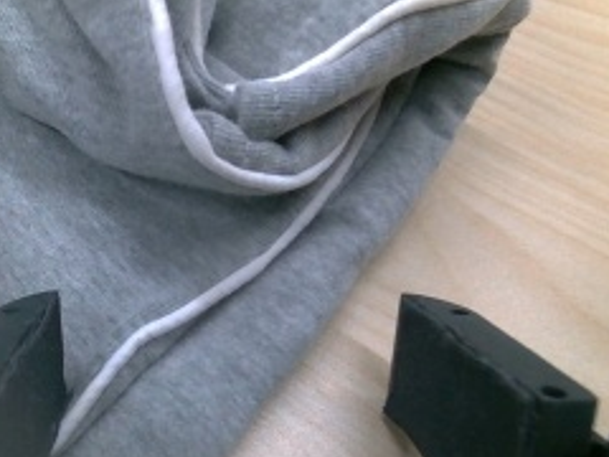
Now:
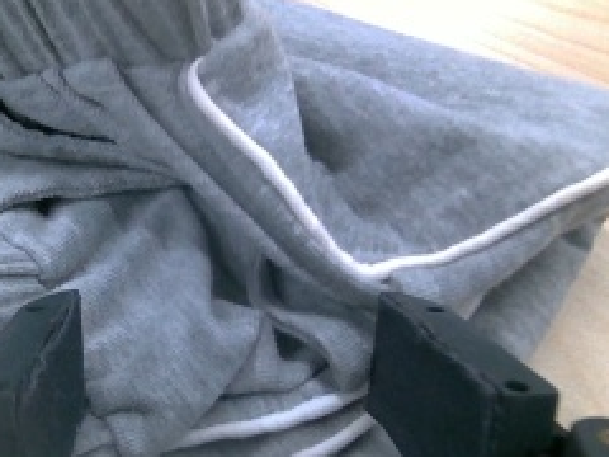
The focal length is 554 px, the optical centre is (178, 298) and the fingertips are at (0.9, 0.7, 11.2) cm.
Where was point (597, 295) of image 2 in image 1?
[459, 184]
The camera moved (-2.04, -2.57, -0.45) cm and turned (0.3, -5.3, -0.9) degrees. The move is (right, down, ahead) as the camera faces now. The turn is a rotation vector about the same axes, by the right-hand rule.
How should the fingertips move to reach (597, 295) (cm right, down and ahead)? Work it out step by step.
Match in image 1: (459, 184)
Lens distortion: small
Corrected for the turn = (459, 184) rotated by (-0.3, 5.3, 0.9) degrees = (528, 186)
Shift in y = 186 − 295 = -109 px
Pixels from centre = 186 − 298 = -112 px
Depth = (focal length × move down − pixels from centre × move ahead) ÷ shift = (554 × (-2.57) − (-112) × (-0.45)) ÷ (-109) = (-1423.78 − 50.4) ÷ (-109) = -1474.18 ÷ (-109) = 13.5 cm
Right of the camera = (x − centre x) × depth ÷ focal length = (597 − 178) × 13.5 ÷ 554 = 10.2 cm
Down from the camera = (y − centre y) × depth ÷ focal length = (295 − 298) × 13.5 ÷ 554 = -0.1 cm
Offset = (right, down, depth) − fingertips = (10.2, -0.1, 13.5) − (0.9, 0.7, 11.2) = (9.3, -0.8, 2.3) cm
Would the fingertips close on that exact spot? no
